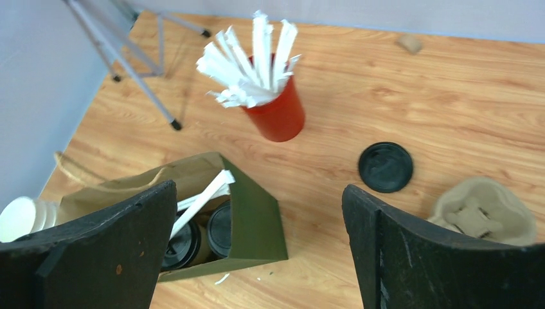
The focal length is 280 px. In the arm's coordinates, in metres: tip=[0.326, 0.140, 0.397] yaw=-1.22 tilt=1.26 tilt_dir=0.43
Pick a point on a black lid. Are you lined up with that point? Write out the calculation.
Black lid: at (385, 164)
Spot straight below the gripper: (320, 239)
Offset right in the image: about 0.124 m
Offset up in the image: about 0.123 m
Image right, in the arm's axes = (cos(yaw), sin(yaw)) = (cos(-1.22), sin(-1.22)) = (0.344, -0.939)
Image up, in the arm's axes = (-sin(yaw), cos(yaw)) = (0.939, 0.344)
Move = offset right * image right + offset up * image up = 0.124 * (0.344, -0.939) + 0.123 * (0.939, 0.344) = (0.158, -0.074) m
New position = tip + move = (0.326, 0.140) + (0.158, -0.074) = (0.484, 0.066) m
Distance to move = sqrt(0.158^2 + (-0.074)^2) = 0.174 m
Lined up (within 0.02 m)? 0.174 >= 0.02, so no
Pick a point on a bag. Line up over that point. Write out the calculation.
Bag: at (258, 243)
Spot straight below the gripper: (320, 239)
Offset right in the image: about -0.064 m
Offset up in the image: about -0.016 m
Image right, in the arm's axes = (cos(yaw), sin(yaw)) = (cos(-1.22), sin(-1.22)) = (0.344, -0.939)
Image up, in the arm's axes = (-sin(yaw), cos(yaw)) = (0.939, 0.344)
Move = offset right * image right + offset up * image up = -0.064 * (0.344, -0.939) + (-0.016) * (0.939, 0.344) = (-0.037, 0.055) m
New position = tip + move = (0.326, 0.140) + (-0.037, 0.055) = (0.289, 0.195) m
Distance to move = sqrt((-0.037)^2 + 0.055^2) = 0.066 m
Lined up before moving (within 0.02 m)? 0.066 >= 0.02, so no
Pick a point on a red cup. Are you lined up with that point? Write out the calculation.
Red cup: at (277, 117)
Spot straight below the gripper: (320, 239)
Offset right in the image: about -0.052 m
Offset up in the image: about 0.196 m
Image right, in the arm's axes = (cos(yaw), sin(yaw)) = (cos(-1.22), sin(-1.22)) = (0.344, -0.939)
Image up, in the arm's axes = (-sin(yaw), cos(yaw)) = (0.939, 0.344)
Move = offset right * image right + offset up * image up = -0.052 * (0.344, -0.939) + 0.196 * (0.939, 0.344) = (0.166, 0.116) m
New position = tip + move = (0.326, 0.140) + (0.166, 0.116) = (0.492, 0.256) m
Distance to move = sqrt(0.166^2 + 0.116^2) = 0.203 m
Lined up (within 0.02 m)? 0.203 >= 0.02, so no
